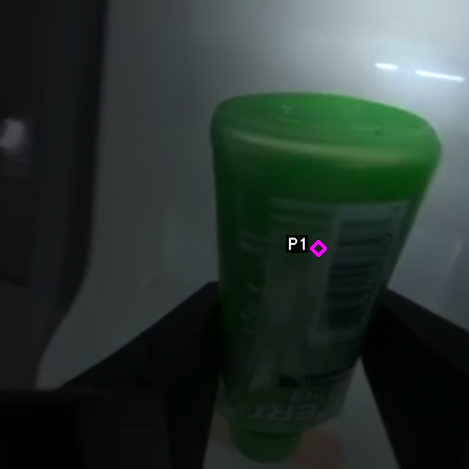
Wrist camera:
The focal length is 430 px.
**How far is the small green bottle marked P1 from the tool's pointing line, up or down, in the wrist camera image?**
Up: 30 mm.

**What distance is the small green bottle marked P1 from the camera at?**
66 mm.

